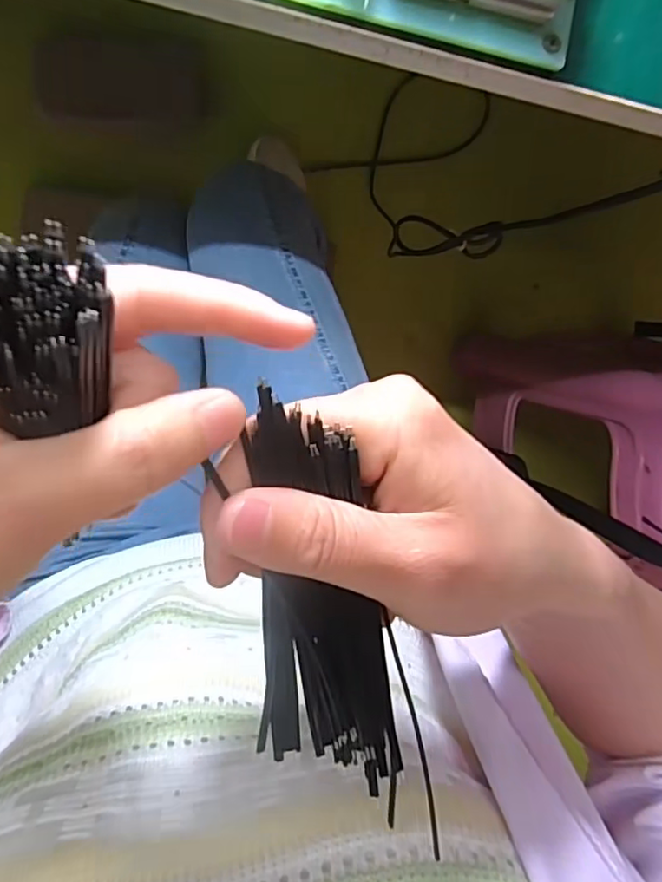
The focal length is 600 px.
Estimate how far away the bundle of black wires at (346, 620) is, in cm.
15.6
